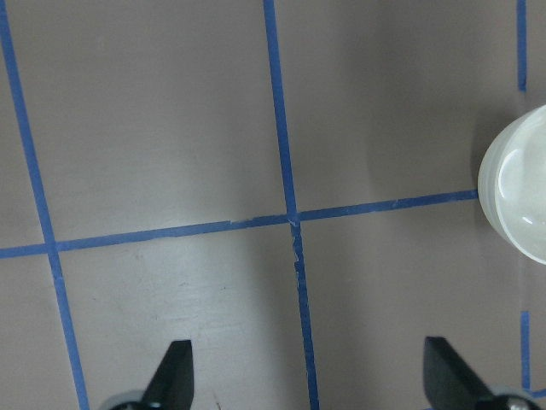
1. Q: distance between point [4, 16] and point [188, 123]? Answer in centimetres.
Approximately 18.6 centimetres.
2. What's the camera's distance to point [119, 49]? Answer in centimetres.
Approximately 36.3 centimetres.
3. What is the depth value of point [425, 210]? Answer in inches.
Approximately 16.0 inches.
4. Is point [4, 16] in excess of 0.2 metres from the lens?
Yes.
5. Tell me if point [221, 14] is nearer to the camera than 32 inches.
Yes.
